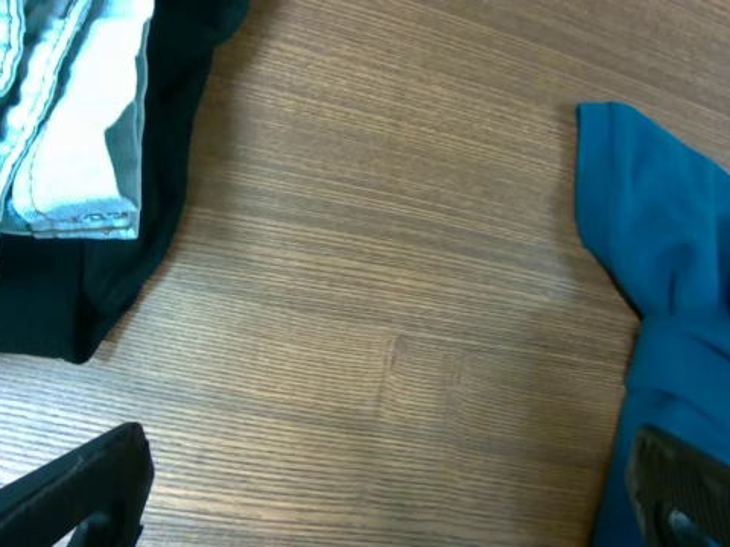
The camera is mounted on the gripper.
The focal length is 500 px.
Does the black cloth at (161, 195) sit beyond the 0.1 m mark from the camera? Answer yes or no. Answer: yes
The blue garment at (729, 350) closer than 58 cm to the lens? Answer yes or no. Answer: yes
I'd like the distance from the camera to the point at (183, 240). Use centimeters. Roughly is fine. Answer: approx. 24 cm
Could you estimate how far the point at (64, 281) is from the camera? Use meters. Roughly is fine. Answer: approx. 0.19 m
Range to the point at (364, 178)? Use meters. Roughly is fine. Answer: approx. 0.26 m
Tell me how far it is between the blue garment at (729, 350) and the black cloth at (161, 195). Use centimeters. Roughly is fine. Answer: approx. 28 cm
